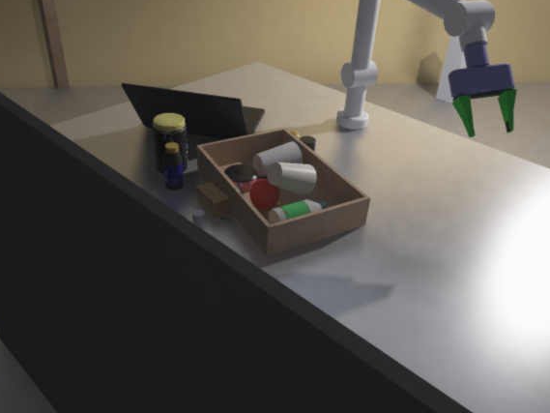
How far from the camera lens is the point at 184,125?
1257 millimetres

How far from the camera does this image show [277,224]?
103.5 centimetres

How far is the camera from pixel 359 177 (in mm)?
1351

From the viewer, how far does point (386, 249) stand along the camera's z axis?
111.1 centimetres

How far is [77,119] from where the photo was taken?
1.539m

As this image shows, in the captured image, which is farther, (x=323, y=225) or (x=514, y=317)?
(x=323, y=225)

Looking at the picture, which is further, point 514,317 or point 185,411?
point 514,317

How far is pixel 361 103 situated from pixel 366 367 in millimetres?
1229

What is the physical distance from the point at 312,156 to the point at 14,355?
1.161m

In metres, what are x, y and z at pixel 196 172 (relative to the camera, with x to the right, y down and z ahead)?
(-0.205, -0.088, 1.325)

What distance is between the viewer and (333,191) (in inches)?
49.03

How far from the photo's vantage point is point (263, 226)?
1045 millimetres

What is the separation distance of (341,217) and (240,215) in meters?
0.226

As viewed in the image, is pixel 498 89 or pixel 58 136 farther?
pixel 498 89

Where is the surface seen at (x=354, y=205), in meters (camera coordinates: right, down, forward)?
(0.174, -0.002, 1.121)

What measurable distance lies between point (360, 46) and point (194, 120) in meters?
0.519

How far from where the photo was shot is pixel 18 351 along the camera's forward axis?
1541 mm
